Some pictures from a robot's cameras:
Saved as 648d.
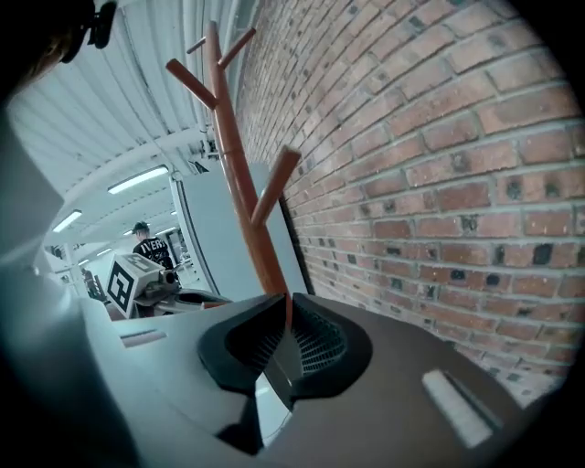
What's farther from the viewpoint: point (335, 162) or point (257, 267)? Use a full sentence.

Of the two, point (335, 162) and point (257, 267), the farther is point (335, 162).

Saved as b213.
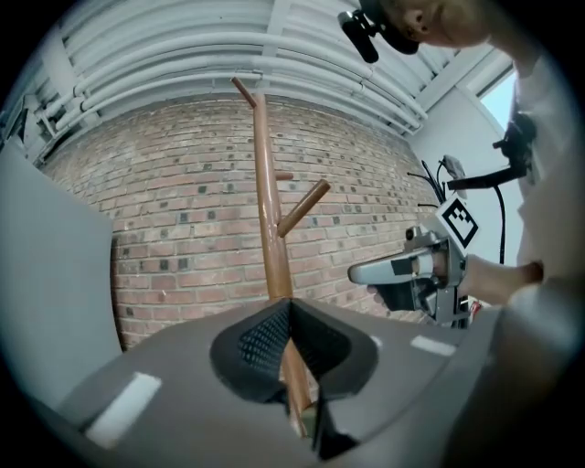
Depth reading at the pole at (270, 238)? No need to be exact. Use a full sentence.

The distance from the camera to the pole at (270, 238) comes out to 18 centimeters.

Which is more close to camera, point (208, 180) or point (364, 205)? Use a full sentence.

In the depth comparison of point (208, 180) and point (364, 205), the closer one is point (208, 180).

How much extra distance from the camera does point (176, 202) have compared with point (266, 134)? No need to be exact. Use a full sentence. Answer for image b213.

Relative to the camera, point (176, 202) is deeper than point (266, 134) by 22 centimeters.

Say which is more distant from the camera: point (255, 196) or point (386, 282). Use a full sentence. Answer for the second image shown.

Between point (386, 282) and point (255, 196), the one that lies farther from the camera is point (255, 196).

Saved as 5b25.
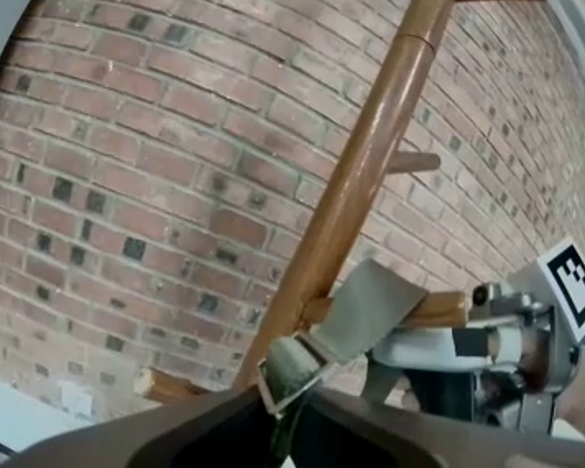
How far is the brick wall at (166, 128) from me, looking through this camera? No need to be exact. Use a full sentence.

Looking through the camera, the brick wall at (166, 128) is about 41 centimeters away.

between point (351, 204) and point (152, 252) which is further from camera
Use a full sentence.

Comparing how far point (351, 204) and point (152, 252) are from the camera, the farther is point (152, 252).

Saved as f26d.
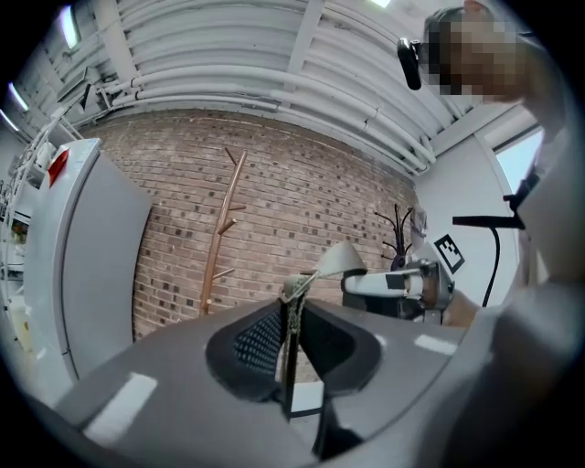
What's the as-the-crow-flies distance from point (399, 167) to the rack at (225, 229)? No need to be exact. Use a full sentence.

distance from point (399, 167) to the rack at (225, 229) is roughly 207 centimeters

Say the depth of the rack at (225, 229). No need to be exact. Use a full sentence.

The rack at (225, 229) lies at roughly 47 centimeters from the camera.

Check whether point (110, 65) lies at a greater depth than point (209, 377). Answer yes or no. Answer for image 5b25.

No.

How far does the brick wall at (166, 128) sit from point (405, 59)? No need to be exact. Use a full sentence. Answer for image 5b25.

Going straight from point (405, 59) to the brick wall at (166, 128) covers 41 centimeters.

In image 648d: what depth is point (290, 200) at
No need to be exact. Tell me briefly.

The range from the camera to point (290, 200) is 82 centimeters.

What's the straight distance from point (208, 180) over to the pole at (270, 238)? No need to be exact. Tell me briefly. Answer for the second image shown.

Point (208, 180) and the pole at (270, 238) are 52 centimeters apart.

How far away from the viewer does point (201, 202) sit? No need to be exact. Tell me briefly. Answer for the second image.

Looking through the camera, point (201, 202) is about 49 centimeters away.

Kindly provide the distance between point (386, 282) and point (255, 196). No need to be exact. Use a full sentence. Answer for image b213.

In the real scene, point (386, 282) and point (255, 196) are separated by 54 centimeters, point to point.

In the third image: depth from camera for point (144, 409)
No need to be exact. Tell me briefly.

The distance from the camera to point (144, 409) is 49 centimeters.

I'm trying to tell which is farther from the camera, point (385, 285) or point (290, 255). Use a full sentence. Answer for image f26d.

Between point (290, 255) and point (385, 285), the one that lies farther from the camera is point (290, 255).

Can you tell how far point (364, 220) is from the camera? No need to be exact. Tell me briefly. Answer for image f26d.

The range from the camera to point (364, 220) is 108 centimeters.

